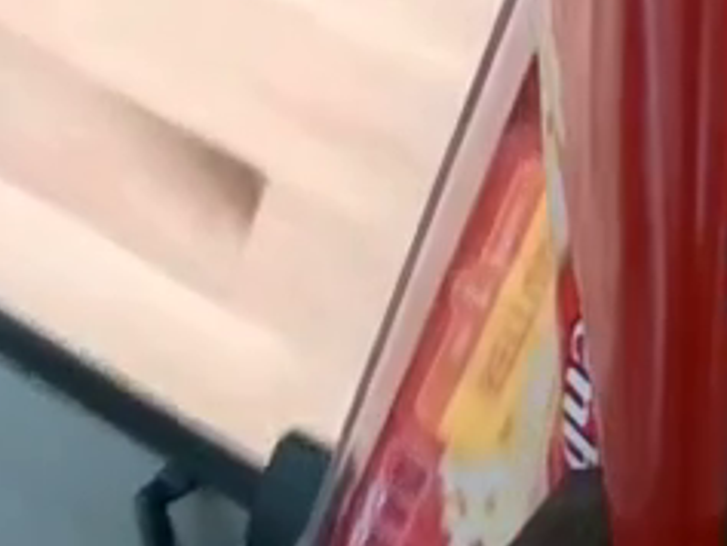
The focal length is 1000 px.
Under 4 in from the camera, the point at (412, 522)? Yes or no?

No

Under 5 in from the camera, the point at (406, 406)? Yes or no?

No

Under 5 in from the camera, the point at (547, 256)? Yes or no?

No

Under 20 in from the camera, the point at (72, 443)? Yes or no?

No

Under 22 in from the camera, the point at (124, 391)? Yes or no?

Yes

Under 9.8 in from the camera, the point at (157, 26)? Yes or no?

No

